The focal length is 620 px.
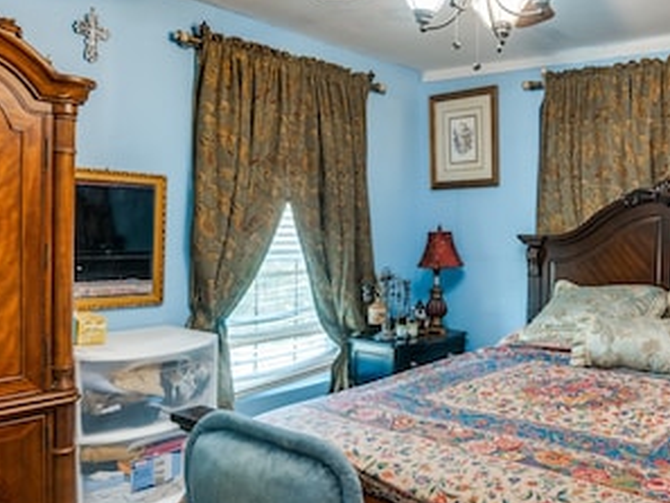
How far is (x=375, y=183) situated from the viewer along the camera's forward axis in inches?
164

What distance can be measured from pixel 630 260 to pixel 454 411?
1611mm

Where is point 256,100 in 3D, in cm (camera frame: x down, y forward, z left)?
(-79, 344, 37)

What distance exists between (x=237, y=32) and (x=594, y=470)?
281 cm

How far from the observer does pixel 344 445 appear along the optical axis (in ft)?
6.30

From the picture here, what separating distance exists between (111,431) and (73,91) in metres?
1.35

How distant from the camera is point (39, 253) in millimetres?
2526

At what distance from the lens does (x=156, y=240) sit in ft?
10.5

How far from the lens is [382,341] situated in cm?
366

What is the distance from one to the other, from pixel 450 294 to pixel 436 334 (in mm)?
454

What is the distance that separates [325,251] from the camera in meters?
3.81

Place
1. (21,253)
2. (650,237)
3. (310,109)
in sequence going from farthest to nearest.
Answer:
(310,109) → (650,237) → (21,253)

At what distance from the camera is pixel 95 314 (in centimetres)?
297

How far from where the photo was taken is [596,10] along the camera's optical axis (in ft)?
9.11

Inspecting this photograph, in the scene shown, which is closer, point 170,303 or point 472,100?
point 170,303

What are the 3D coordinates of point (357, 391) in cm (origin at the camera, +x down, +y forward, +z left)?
(57, 256, -11)

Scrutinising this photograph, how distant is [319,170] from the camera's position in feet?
12.3

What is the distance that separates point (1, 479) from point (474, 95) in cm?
313

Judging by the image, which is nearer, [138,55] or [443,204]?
[138,55]

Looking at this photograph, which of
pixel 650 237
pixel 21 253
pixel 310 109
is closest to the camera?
pixel 21 253

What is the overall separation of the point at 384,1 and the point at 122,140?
4.45 feet

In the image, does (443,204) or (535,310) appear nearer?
(535,310)

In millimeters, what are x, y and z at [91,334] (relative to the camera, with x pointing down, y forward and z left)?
(337, 2811, 925)
